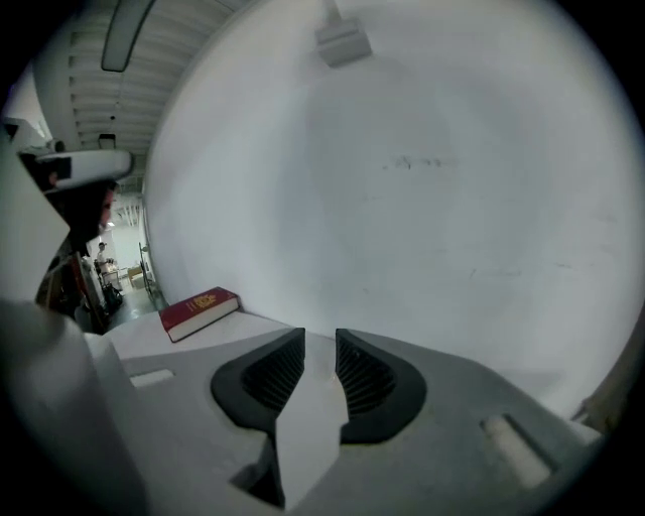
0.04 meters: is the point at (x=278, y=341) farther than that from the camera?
yes
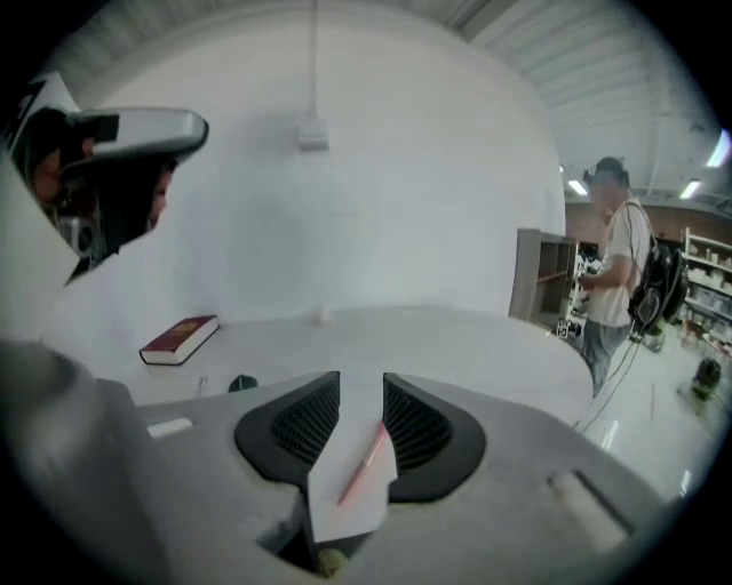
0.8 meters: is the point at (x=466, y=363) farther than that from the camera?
no
